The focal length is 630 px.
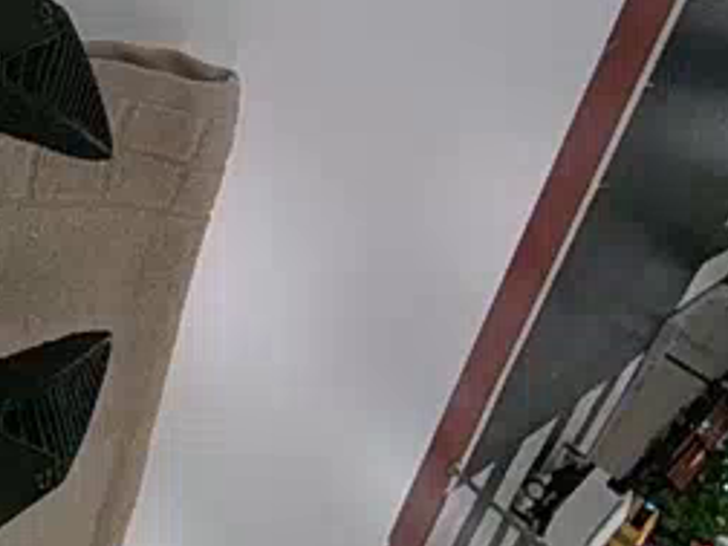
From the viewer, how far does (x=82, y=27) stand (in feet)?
0.760

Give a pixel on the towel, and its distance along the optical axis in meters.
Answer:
(10,264), 0.258 meters

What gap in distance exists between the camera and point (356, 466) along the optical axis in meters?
0.639

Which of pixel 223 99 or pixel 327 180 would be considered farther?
pixel 327 180

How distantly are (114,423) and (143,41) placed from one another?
20.9 cm

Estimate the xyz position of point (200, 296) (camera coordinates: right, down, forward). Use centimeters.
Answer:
(-9.3, 1.3, 35.3)

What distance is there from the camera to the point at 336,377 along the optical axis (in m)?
0.515

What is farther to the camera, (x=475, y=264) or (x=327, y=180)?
(x=475, y=264)

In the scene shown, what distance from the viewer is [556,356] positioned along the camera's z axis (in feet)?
13.436

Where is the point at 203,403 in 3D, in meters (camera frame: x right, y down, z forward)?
(-0.105, 0.085, 0.408)

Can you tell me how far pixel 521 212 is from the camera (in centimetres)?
60.1

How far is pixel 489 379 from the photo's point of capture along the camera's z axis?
11.377ft

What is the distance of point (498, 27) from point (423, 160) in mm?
102

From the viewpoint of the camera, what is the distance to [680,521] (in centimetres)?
966.9

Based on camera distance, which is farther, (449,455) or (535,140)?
(449,455)

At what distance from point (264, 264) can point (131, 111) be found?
145 mm

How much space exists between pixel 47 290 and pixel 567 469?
5.973 meters

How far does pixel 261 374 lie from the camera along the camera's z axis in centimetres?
43.7
